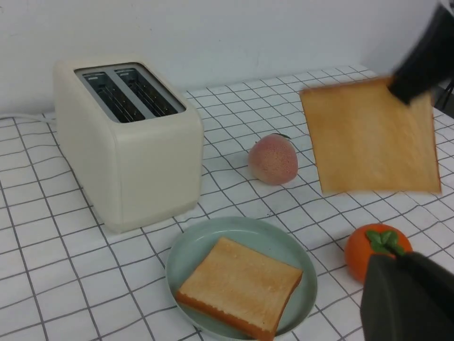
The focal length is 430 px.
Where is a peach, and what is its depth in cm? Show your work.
Location: (273, 158)
Endpoints: (265, 136), (280, 185)
Size in pixels = √((280 − 265)² + (185 − 136)²) = 51 px
True size ≈ 7.9 cm
Depth = focal length × true size / size in pixels = 430 × 7.9 / 51 = 66.6 cm
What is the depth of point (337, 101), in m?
0.432
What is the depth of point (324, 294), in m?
0.529
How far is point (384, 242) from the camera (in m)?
0.538
